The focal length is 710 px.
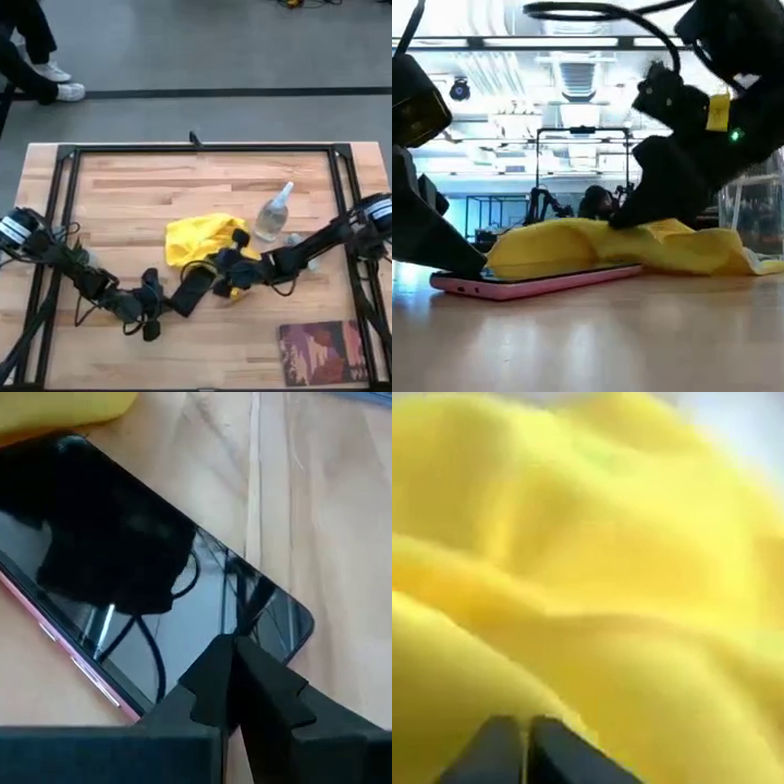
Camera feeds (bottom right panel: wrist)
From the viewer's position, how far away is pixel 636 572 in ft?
0.62

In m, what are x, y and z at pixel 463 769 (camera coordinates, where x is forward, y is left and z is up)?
(0.083, 0.015, -0.022)

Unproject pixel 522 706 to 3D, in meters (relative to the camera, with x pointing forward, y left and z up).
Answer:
(0.125, 0.012, -0.021)

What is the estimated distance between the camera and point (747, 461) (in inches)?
10.67

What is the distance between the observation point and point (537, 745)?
93 millimetres

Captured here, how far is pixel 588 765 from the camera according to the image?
8.7 cm

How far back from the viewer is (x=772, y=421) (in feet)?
0.97

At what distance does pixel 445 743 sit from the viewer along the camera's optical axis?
0.13m

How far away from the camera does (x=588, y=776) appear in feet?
0.27

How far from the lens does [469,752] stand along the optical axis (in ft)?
0.29

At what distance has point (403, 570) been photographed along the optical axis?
0.16 m
